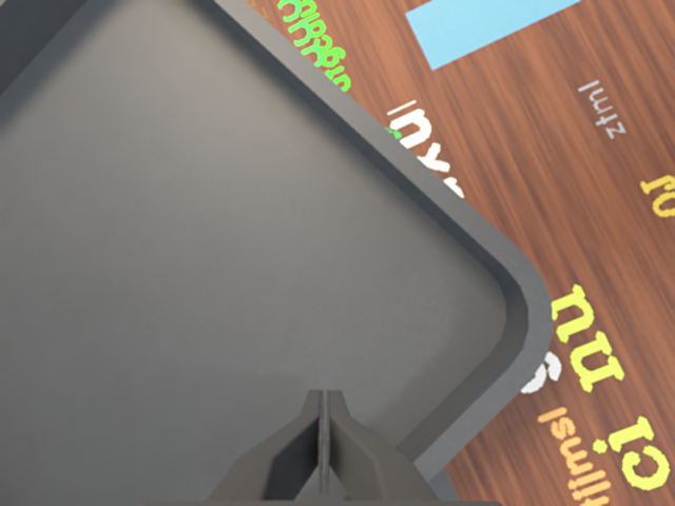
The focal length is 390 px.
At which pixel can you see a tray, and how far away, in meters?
(226,260), 0.164 meters

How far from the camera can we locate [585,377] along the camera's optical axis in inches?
5.84

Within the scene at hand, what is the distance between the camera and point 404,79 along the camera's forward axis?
0.537 feet

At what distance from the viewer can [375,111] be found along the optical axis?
0.539 feet

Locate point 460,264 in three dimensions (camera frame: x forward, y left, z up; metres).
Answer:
(0.153, -0.048, -0.004)

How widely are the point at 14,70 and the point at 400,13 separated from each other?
17.5 cm

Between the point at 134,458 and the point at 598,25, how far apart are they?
0.846 ft

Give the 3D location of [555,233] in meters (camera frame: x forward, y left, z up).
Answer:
(0.153, -0.085, 0.008)

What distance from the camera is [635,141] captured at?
152mm

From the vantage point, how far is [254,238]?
16.3cm

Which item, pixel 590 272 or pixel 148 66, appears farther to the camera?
pixel 148 66

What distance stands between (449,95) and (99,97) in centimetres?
15.4

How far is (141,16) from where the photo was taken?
0.176 m

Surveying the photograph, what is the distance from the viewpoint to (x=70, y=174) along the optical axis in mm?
175

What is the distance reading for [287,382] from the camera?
0.158 metres

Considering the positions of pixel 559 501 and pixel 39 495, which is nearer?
pixel 559 501

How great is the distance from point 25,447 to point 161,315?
3.28 inches
